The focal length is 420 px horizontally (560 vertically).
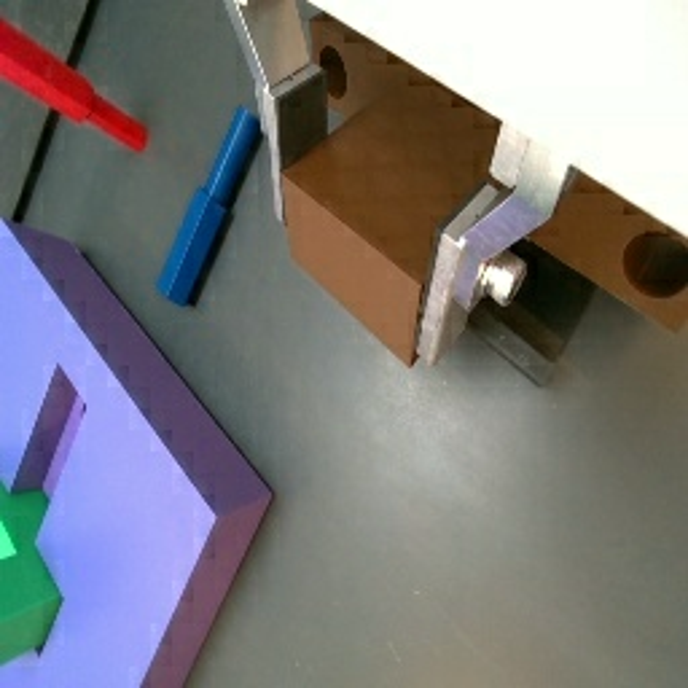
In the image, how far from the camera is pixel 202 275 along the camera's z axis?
277 mm

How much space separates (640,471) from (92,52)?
42.6 cm

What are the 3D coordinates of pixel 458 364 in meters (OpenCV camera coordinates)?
(0.060, 0.006, 0.208)

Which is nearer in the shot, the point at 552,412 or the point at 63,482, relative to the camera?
the point at 552,412

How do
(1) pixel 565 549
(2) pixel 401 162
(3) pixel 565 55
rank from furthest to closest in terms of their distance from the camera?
(1) pixel 565 549
(2) pixel 401 162
(3) pixel 565 55

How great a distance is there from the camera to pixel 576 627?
180 mm

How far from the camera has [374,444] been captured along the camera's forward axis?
223 millimetres

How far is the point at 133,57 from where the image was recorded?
0.32 metres

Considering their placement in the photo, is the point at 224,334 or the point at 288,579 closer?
the point at 288,579

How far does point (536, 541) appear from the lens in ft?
0.62

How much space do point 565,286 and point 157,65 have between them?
0.30 meters

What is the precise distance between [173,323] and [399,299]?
20.0cm

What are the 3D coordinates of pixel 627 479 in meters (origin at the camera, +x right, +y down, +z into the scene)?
(0.123, 0.042, 0.176)

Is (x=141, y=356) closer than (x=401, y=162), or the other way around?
(x=401, y=162)

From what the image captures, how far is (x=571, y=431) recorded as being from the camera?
18.6 centimetres

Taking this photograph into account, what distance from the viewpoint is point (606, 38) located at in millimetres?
57

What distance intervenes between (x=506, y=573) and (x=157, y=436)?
17.7 cm

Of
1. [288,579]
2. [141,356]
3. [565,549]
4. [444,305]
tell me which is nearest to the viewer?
[444,305]

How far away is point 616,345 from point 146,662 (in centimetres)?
24.9

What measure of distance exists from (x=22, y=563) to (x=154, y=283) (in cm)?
14.7

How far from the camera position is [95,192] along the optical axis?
0.33 m

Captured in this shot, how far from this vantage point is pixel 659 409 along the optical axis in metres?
0.17

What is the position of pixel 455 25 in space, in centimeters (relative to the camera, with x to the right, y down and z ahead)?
(2.0, -4.1, 7.1)
